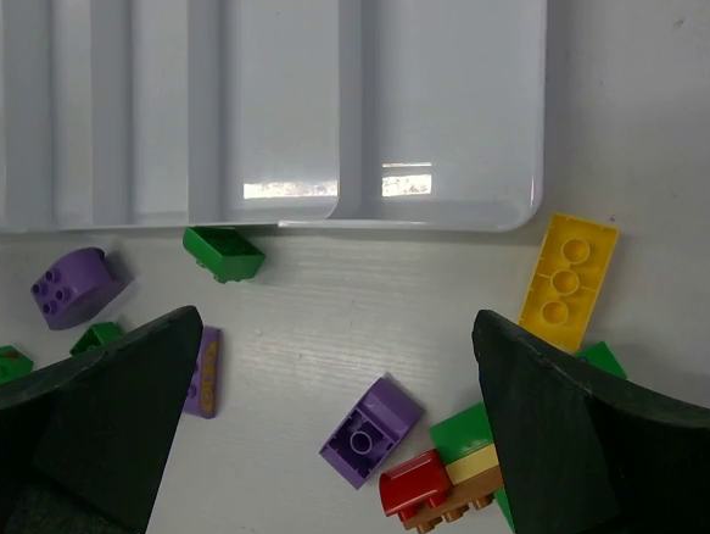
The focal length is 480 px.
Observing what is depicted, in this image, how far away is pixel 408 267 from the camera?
284mm

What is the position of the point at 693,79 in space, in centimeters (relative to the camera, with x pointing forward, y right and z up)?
(23.0, 16.5, 9.1)

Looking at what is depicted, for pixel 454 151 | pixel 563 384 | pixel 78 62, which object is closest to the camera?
pixel 563 384

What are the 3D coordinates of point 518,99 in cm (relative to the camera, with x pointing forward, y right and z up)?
(25.7, 8.8, 9.1)

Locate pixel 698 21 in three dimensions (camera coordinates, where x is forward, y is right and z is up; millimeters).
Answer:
(228, 166, 119)

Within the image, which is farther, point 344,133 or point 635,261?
point 344,133

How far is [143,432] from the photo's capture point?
0.111 m

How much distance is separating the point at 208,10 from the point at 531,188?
0.233 metres

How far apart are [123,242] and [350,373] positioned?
199mm

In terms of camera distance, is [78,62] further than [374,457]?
Yes

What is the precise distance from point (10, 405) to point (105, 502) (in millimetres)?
34

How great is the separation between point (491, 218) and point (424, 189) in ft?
0.136

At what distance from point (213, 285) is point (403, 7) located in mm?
214

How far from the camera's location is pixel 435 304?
279mm

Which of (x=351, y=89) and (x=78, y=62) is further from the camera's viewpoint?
(x=78, y=62)

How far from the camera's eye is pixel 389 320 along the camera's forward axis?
0.289 metres

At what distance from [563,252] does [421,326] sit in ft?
0.294

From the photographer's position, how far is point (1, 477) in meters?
0.067

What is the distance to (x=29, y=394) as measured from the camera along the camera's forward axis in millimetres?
80

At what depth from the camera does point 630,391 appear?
3.33 inches

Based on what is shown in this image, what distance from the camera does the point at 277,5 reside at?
301mm

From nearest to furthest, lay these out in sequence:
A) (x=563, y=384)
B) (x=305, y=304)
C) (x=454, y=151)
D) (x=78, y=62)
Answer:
(x=563, y=384), (x=454, y=151), (x=305, y=304), (x=78, y=62)

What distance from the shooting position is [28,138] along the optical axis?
354mm
